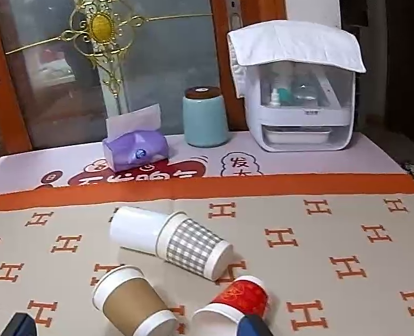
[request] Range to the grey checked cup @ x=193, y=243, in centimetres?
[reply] 38.9
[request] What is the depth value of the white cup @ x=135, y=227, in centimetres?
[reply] 43.4
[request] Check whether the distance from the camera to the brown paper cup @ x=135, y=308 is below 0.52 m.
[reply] Yes.
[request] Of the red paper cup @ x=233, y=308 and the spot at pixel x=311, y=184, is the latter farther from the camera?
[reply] Yes.
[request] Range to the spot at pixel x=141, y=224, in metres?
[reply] 0.433
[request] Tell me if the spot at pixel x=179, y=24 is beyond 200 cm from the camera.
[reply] No.
